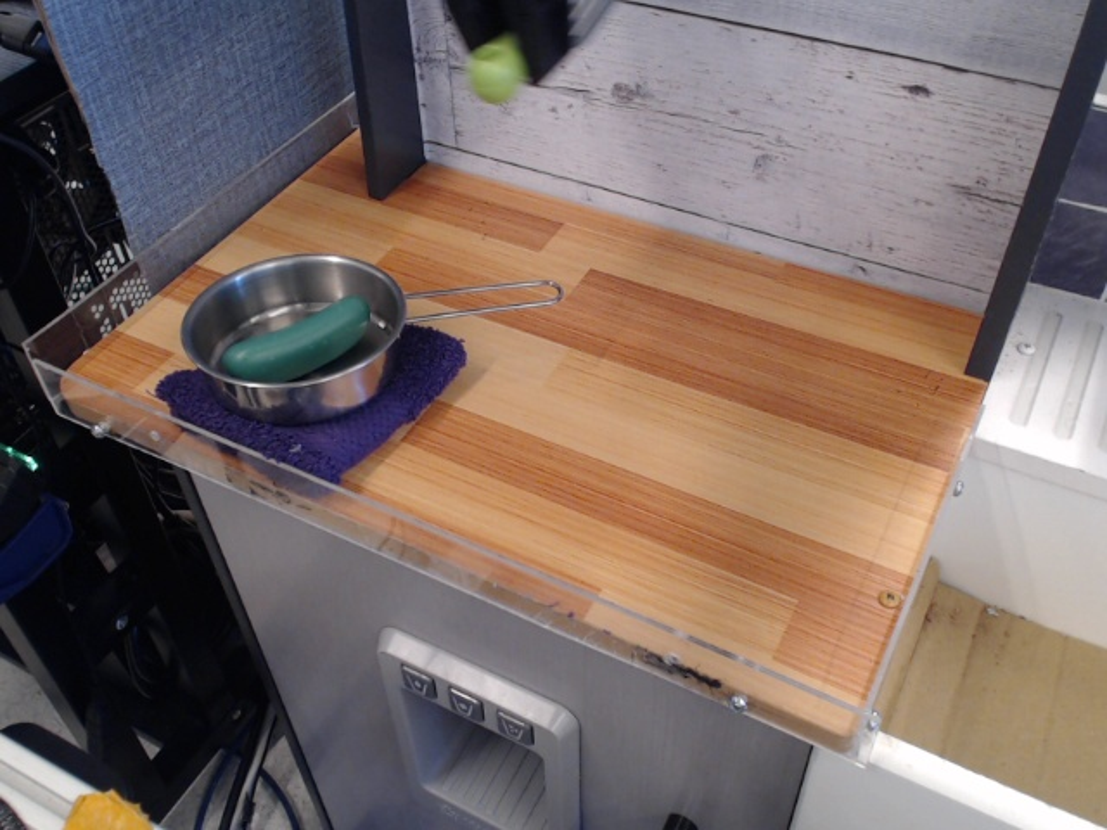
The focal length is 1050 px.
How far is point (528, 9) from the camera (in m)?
0.413
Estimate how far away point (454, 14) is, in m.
0.437
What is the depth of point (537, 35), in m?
0.423
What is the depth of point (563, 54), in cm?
44.9
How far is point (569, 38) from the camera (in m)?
0.444
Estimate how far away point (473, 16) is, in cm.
43.7
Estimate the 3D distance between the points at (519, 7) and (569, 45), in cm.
3.8
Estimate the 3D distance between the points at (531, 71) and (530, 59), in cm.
0.6
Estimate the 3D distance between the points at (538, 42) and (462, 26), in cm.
3.7
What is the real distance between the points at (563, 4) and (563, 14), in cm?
0.5
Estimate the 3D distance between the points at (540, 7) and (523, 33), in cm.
1.3
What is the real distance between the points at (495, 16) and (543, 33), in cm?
2.7
